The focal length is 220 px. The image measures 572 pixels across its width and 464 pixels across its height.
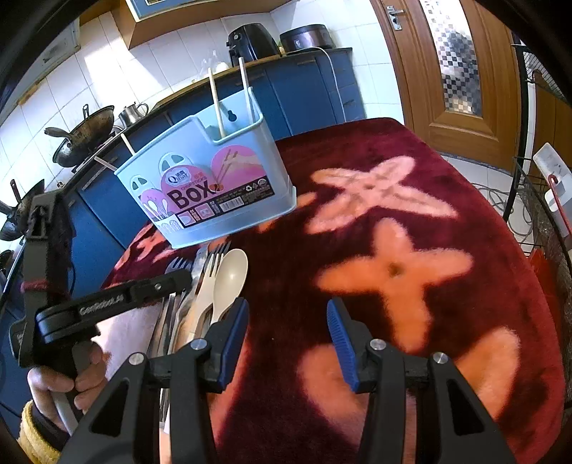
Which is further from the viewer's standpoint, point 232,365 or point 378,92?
point 378,92

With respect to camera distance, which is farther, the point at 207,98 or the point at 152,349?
the point at 207,98

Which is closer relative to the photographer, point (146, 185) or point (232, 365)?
point (232, 365)

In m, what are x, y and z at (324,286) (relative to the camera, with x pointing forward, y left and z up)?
(0.149, -0.026, -0.027)

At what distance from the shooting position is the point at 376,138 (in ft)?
0.996

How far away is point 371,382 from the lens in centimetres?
6.3

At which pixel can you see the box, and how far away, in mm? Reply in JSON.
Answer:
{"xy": [211, 189], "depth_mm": 214}

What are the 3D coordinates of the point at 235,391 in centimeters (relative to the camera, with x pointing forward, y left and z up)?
(11.6, 3.2, -9.2)

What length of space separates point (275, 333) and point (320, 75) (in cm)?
125.7

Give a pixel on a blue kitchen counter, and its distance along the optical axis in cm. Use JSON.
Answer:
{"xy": [293, 89], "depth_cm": 83.4}

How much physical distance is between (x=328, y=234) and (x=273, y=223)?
0.064 meters

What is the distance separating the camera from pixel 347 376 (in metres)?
0.072

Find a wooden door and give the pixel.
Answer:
(458, 71)

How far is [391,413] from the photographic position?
44 millimetres

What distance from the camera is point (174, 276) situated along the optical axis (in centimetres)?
17.4

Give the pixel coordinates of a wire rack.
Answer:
(543, 214)

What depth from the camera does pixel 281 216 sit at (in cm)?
23.0

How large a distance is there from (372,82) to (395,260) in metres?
1.512

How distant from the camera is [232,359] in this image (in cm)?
8.0

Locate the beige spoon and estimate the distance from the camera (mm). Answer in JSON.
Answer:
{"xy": [231, 278], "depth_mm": 176}

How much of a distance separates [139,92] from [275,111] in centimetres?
75.9

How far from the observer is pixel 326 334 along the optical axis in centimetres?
12.4
